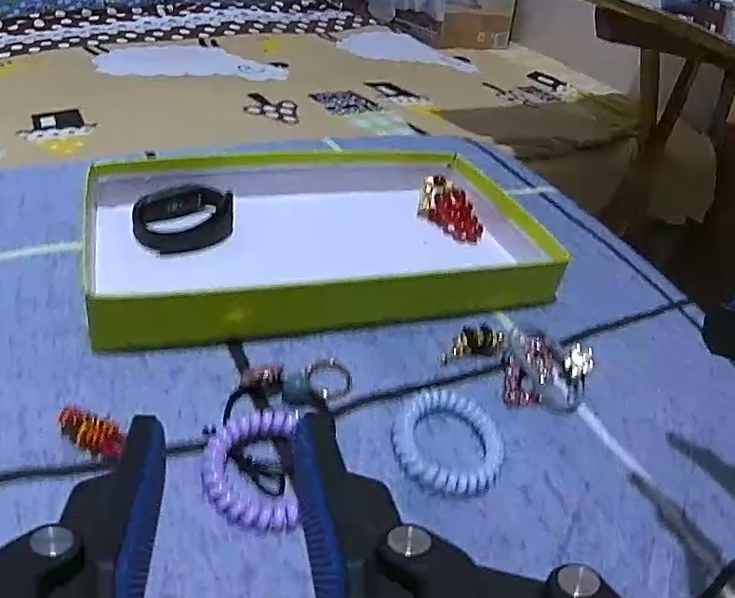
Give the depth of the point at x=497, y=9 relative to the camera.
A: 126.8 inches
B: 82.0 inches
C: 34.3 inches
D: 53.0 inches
D: 53.0 inches
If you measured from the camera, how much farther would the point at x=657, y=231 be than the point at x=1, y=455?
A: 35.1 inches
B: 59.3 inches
A: 35.1 inches
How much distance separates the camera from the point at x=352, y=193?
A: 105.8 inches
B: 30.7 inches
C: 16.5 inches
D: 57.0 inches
C: 16.5 inches
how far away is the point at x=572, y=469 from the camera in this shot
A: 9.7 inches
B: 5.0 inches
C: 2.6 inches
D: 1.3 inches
A: 9.7 inches
